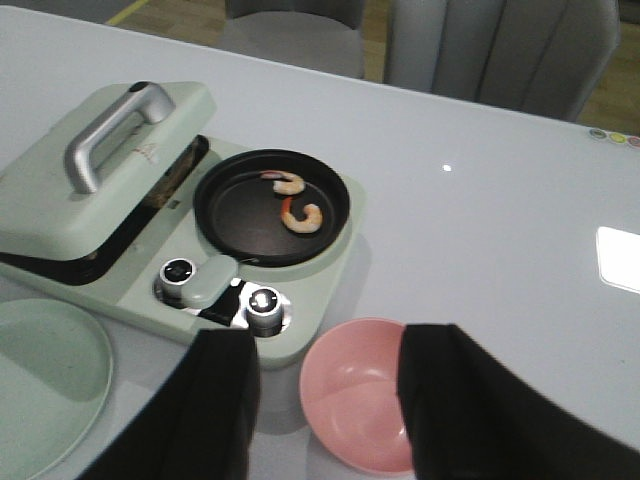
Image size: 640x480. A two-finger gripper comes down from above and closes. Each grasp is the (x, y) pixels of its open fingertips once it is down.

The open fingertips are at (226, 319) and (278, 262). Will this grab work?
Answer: No

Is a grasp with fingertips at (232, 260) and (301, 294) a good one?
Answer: No

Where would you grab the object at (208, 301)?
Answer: [[183, 327], [241, 268]]

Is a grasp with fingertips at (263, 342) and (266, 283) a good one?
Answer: Yes

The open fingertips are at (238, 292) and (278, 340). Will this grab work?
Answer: No

